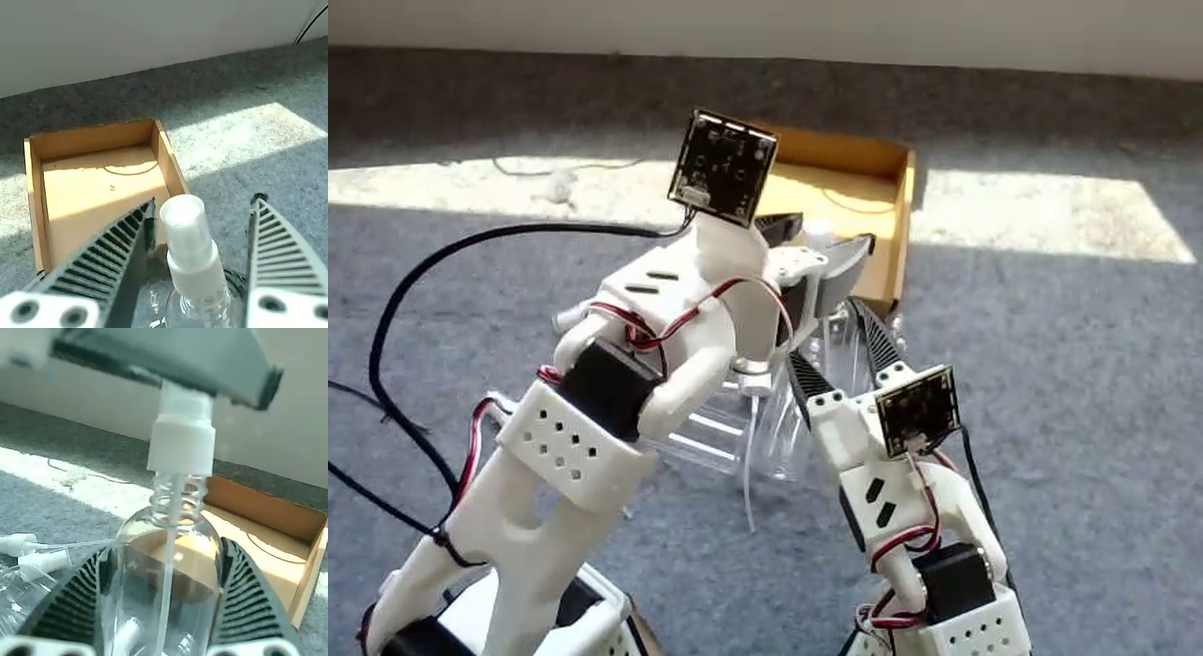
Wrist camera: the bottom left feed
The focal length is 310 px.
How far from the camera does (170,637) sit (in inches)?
4.31

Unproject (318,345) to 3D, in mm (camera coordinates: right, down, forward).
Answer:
(184, -174, 360)

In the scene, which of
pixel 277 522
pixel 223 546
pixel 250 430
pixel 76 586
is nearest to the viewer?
pixel 76 586

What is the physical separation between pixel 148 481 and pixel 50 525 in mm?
142

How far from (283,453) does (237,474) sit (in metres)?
0.072

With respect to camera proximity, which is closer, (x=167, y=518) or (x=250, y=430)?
(x=167, y=518)

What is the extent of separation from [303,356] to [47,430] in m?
0.411

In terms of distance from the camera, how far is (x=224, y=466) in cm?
47.0

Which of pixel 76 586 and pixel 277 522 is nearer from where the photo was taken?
pixel 76 586

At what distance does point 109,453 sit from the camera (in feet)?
1.581

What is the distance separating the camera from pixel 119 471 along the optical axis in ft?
1.434

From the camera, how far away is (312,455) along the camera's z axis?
424 millimetres

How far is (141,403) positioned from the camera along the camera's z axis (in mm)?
499

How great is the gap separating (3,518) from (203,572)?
298 mm

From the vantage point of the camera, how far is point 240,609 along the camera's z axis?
88 mm

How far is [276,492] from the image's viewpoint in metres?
0.419

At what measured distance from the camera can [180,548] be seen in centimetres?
10.6

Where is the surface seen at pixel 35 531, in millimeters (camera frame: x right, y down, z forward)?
(-133, 41, 325)

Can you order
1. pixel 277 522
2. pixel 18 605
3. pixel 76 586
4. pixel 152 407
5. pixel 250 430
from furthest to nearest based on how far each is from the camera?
pixel 152 407 → pixel 250 430 → pixel 277 522 → pixel 18 605 → pixel 76 586

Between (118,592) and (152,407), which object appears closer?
(118,592)

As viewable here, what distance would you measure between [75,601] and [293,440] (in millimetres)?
406

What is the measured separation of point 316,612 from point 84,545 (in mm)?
222

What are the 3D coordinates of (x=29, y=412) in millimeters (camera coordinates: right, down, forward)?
(-256, -150, 597)
